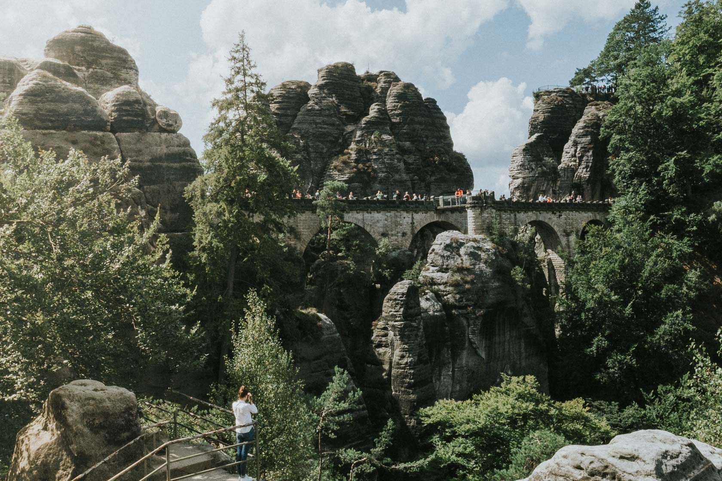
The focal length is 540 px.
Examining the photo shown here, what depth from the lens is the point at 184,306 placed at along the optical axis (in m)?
16.2

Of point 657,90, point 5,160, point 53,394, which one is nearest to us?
point 53,394

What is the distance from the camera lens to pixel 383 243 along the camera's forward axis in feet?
105

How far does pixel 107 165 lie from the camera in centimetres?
1609

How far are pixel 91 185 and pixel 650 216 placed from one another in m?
35.9

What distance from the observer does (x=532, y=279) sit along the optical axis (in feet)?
112

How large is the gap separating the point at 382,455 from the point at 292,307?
7162 mm

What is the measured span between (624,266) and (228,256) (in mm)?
24784

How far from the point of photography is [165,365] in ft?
62.0

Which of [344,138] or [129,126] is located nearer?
[129,126]

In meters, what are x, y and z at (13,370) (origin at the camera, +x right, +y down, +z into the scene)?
(-7.59, 2.84, 11.86)

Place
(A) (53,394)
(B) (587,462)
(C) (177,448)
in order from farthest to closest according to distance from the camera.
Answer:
1. (C) (177,448)
2. (A) (53,394)
3. (B) (587,462)

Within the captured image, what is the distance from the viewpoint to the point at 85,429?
902 centimetres

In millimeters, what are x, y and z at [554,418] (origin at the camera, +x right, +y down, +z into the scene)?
(7855, 7244, 22094)

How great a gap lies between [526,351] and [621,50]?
37635 mm

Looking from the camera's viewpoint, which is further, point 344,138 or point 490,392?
point 344,138

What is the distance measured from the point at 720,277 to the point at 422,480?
2760cm

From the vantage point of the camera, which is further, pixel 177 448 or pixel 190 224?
pixel 190 224

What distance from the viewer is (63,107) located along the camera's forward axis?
858 inches

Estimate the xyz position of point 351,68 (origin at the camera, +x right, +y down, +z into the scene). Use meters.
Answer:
(-0.80, -14.92, 47.22)

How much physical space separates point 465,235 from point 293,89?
22198 millimetres

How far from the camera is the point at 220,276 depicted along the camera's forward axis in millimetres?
20969

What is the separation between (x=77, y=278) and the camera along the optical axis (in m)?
13.7
